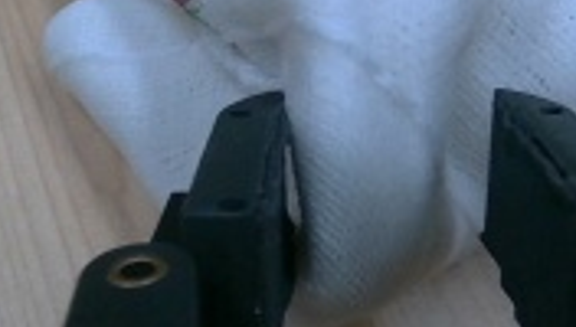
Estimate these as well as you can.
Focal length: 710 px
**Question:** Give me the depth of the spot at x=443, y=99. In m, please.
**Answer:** Approx. 0.095 metres.

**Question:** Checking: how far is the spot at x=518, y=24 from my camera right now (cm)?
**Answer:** Approx. 9.5 centimetres.

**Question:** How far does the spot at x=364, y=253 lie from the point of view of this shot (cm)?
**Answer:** Approx. 9.5 centimetres.

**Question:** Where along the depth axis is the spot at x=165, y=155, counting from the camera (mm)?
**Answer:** Approx. 114 millimetres.

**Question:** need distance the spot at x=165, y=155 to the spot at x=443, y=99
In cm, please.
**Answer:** Approx. 4.5 centimetres.

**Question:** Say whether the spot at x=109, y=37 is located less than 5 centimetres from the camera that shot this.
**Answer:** No.

